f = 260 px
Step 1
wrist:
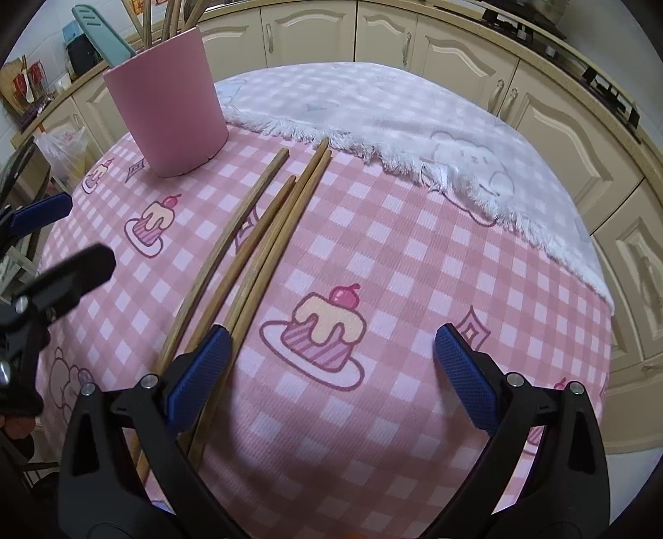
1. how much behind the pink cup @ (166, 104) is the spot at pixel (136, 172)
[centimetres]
The spot at pixel (136, 172) is more remote from the camera than the pink cup @ (166, 104) by 5.8 cm.
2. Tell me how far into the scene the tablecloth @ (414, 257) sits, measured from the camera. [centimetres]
Along the camera's viewing axis, the tablecloth @ (414, 257) is 14.2 cm out.
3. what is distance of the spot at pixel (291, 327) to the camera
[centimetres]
The range from the camera to the spot at pixel (291, 327) is 12.3 cm.
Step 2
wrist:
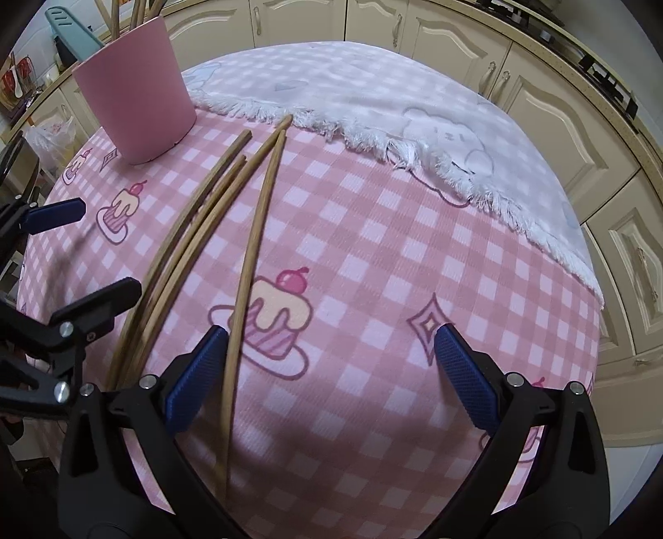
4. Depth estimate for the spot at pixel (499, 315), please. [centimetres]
The range from the camera to the spot at pixel (499, 315) is 11.8 cm.
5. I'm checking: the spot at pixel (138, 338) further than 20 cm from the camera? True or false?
False
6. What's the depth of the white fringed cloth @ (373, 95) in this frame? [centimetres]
The estimated depth of the white fringed cloth @ (373, 95) from the camera is 19.2 cm.
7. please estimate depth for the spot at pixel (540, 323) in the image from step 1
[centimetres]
The distance between the lens and the spot at pixel (540, 323) in the image from step 1 is 12.0 cm.
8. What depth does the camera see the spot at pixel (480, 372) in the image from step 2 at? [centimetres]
The range from the camera to the spot at pixel (480, 372) in the image from step 2 is 7.2 cm.
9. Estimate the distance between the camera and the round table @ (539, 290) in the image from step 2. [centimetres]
Measured from the camera, the round table @ (539, 290) in the image from step 2 is 12.4 cm away.
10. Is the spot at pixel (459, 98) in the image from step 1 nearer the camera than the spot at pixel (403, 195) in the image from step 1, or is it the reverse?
Of the spot at pixel (459, 98) in the image from step 1 and the spot at pixel (403, 195) in the image from step 1, nearest the camera position is the spot at pixel (403, 195) in the image from step 1.
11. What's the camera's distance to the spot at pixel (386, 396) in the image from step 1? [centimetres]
Relative to the camera, the spot at pixel (386, 396) in the image from step 1 sits at a depth of 10.7 cm.
